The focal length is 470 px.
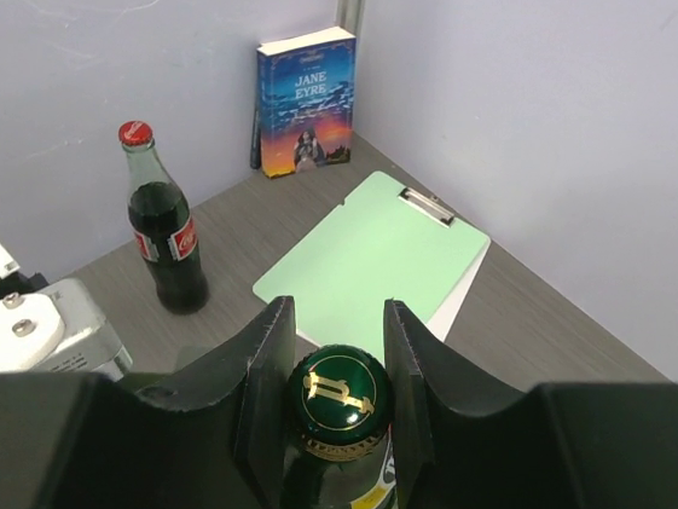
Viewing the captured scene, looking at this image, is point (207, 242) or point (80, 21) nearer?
point (80, 21)

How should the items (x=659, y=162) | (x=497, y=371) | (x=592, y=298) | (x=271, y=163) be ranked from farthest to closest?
(x=271, y=163)
(x=592, y=298)
(x=497, y=371)
(x=659, y=162)

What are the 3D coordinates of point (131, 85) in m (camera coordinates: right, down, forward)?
(-0.242, -0.197, 0.553)

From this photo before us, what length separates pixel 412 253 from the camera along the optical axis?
70.8 centimetres

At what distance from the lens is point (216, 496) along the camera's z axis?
62 millimetres

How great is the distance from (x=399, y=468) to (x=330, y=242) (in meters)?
0.62

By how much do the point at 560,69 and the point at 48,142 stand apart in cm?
58.3

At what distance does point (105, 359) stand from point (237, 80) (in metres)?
0.57

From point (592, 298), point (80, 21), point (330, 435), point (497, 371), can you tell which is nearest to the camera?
point (330, 435)

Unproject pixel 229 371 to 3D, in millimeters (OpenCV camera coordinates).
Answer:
(-20, 21, 87)

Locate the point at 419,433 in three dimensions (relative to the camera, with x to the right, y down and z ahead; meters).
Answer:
(0.012, 0.026, 0.068)

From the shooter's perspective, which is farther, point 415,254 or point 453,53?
point 415,254

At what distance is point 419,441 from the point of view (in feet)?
0.22

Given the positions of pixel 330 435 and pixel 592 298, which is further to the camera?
pixel 592 298

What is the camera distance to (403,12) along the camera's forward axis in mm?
652

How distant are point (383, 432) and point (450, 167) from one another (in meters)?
0.67

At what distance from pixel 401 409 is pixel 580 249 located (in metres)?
0.64

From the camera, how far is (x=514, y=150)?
63.6 centimetres

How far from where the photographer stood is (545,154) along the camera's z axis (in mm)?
604

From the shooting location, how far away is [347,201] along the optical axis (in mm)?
755

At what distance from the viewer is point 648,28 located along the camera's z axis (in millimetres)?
451

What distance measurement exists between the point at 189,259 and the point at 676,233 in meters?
0.56

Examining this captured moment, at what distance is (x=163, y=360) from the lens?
58.1cm
